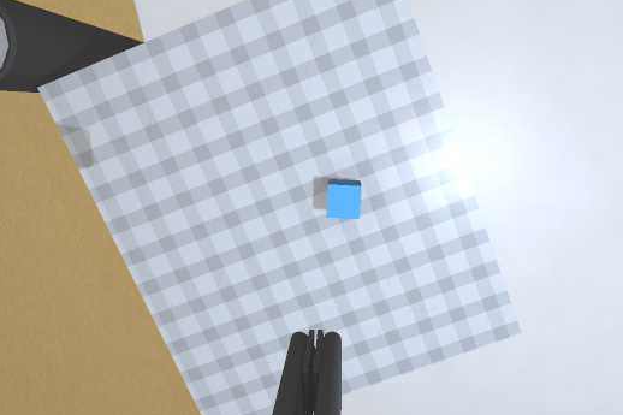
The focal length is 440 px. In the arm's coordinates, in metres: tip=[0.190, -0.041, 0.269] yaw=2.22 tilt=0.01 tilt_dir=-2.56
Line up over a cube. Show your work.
Cube: pixel (343, 199)
Where the gripper would land: (336, 194)
Offset right in the picture ≈ 0.006 m
Offset up in the picture ≈ -0.004 m
Picture right, in the arm's axes = (cos(yaw), sin(yaw)) = (cos(2.22), sin(2.22)) = (-0.605, 0.797)
Picture up, in the arm's axes = (-sin(yaw), cos(yaw)) = (-0.797, -0.605)
Move = offset right × picture right + offset up × picture up = 0.006 × (-0.605, 0.797) + (-0.004) × (-0.797, -0.605) = (0.000, 0.007) m
New position = tip + move = (0.190, -0.041) + (0.000, 0.007) = (0.190, -0.034) m
Length of the move = √(0.000² + 0.007²) = 0.007 m
Lined up to begin with (within 0.02 m)? 0.007 < 0.02, so yes
